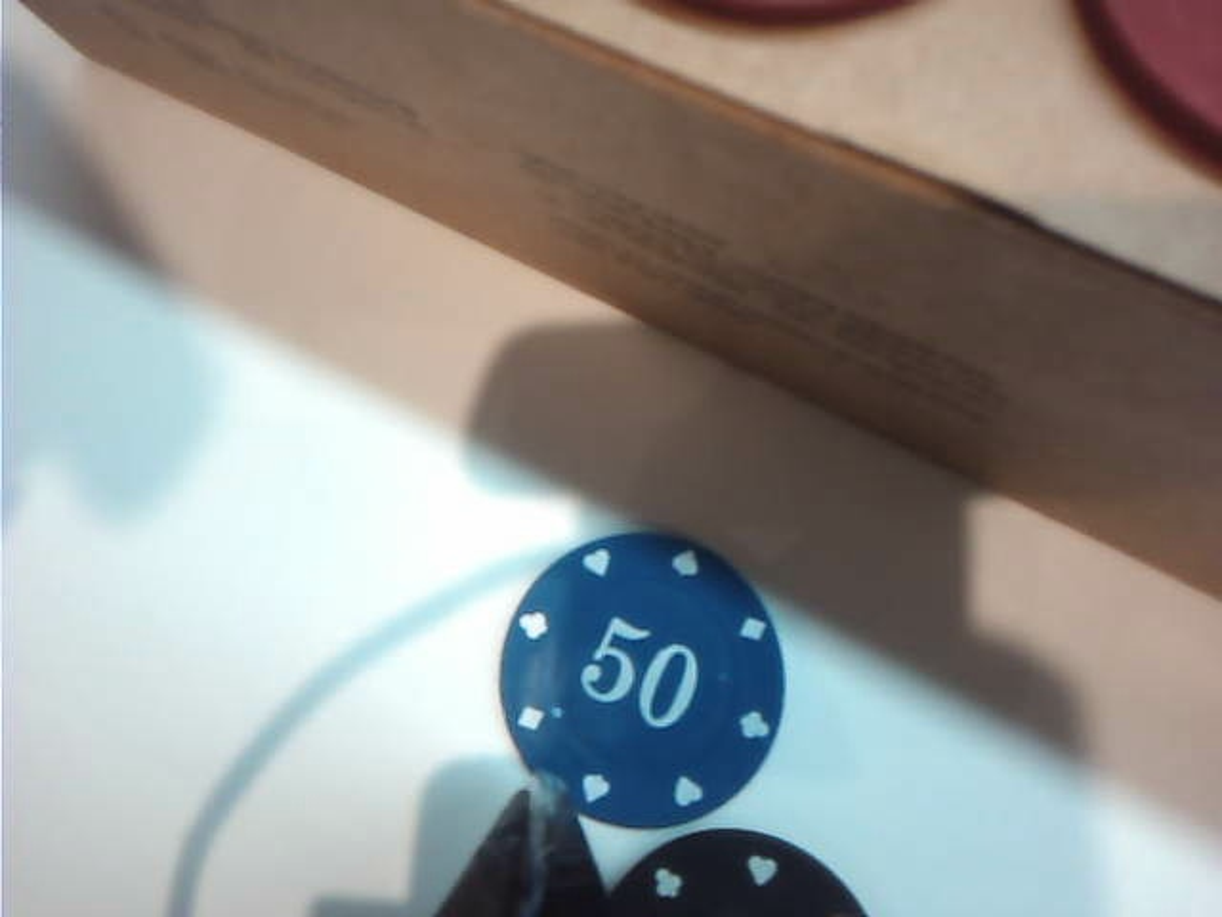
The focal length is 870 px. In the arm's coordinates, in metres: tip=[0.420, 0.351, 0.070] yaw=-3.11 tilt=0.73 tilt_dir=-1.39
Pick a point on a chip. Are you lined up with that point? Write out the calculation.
Chip: at (642, 673)
Spot straight below the gripper: (581, 758)
Offset right in the picture ≈ 0.008 m
Offset up in the picture ≈ 0.012 m
Picture right, in the arm's axes = (cos(yaw), sin(yaw)) = (cos(-3.11), sin(-3.11)) = (-1.000, -0.032)
Picture up, in the arm's axes = (-sin(yaw), cos(yaw)) = (0.032, -1.000)
Move = offset right * picture right + offset up * picture up = 0.008 * (-1.000, -0.032) + 0.012 * (0.032, -1.000) = (-0.008, -0.012) m
Target = tip + move = (0.420, 0.351) + (-0.008, -0.012) = (0.412, 0.339) m
Distance to move = sqrt((-0.008)^2 + (-0.012)^2) = 0.014 m
Lined up (within 0.02 m)? 0.014 < 0.02, so yes
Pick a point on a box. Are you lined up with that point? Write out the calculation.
Box: at (1041, 363)
Spot straight below the gripper: (581, 758)
Offset right in the picture ≈ 0.048 m
Offset up in the picture ≈ 0.041 m
Picture right, in the arm's axes = (cos(yaw), sin(yaw)) = (cos(-3.11), sin(-3.11)) = (-1.000, -0.032)
Picture up, in the arm's axes = (-sin(yaw), cos(yaw)) = (0.032, -1.000)
Move = offset right * picture right + offset up * picture up = 0.048 * (-1.000, -0.032) + 0.041 * (0.032, -1.000) = (-0.047, -0.043) m
Target = tip + move = (0.420, 0.351) + (-0.047, -0.043) = (0.373, 0.308) m
Distance to move = sqrt((-0.047)^2 + (-0.043)^2) = 0.064 m
Lined up (within 0.02 m)? 0.064 >= 0.02, so no
